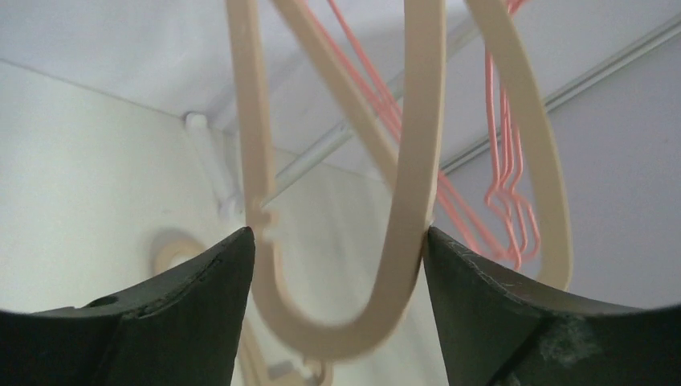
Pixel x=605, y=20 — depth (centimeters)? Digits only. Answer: 64.6
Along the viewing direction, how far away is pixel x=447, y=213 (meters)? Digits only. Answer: 0.949
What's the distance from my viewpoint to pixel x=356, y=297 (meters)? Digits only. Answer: 0.661
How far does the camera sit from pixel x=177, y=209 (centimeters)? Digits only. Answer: 48.6
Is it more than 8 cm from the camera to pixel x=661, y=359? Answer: No.
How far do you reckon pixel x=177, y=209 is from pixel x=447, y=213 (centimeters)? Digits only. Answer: 69.9
